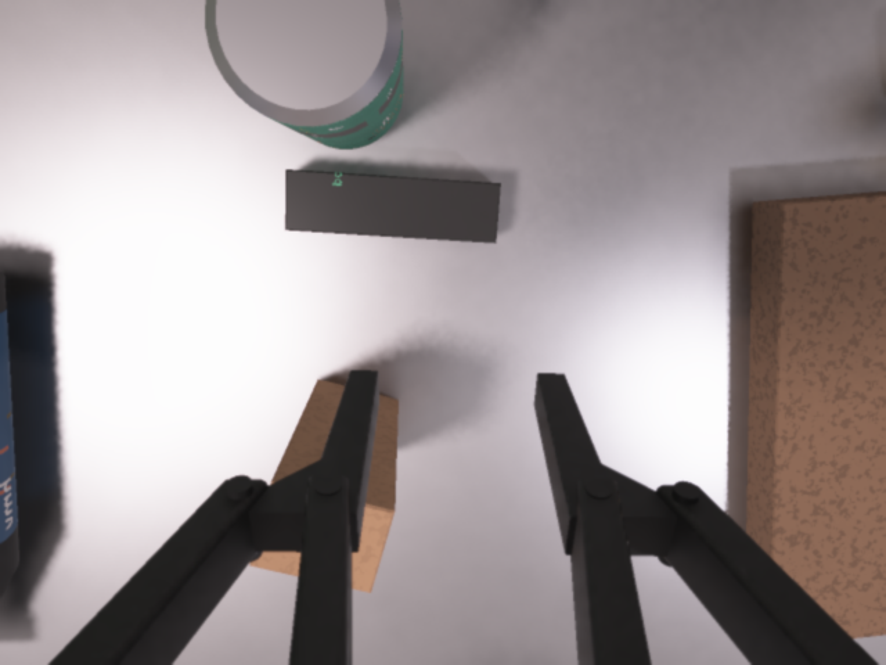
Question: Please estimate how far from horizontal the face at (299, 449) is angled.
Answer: 90°

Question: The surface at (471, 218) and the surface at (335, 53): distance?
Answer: 5.0in

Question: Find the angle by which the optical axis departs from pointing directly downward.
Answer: 13°

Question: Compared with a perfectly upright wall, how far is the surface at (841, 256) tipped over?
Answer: 90°

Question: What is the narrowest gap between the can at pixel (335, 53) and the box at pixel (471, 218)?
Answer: 0.4in

